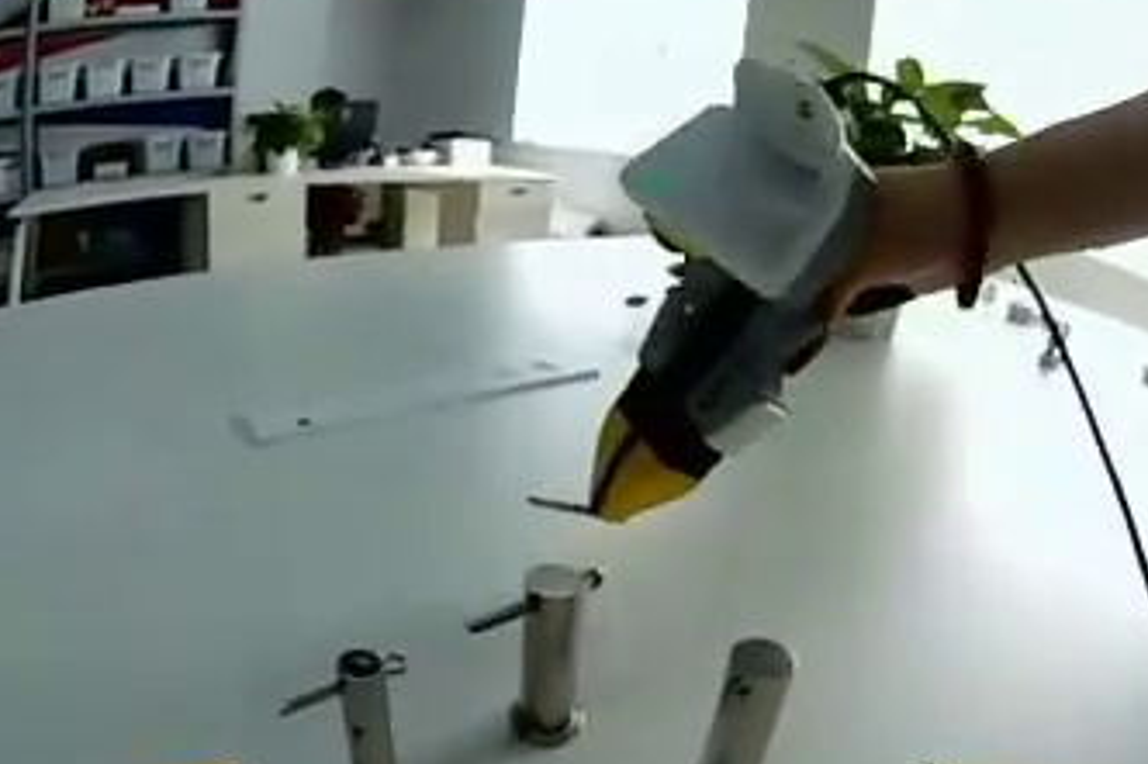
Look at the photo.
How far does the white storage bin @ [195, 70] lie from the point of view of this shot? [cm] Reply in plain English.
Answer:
Approximately 396.2 cm.
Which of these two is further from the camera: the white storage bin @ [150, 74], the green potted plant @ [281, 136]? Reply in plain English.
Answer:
The white storage bin.
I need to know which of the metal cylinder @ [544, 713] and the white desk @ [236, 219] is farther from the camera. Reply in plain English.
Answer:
It's the white desk.
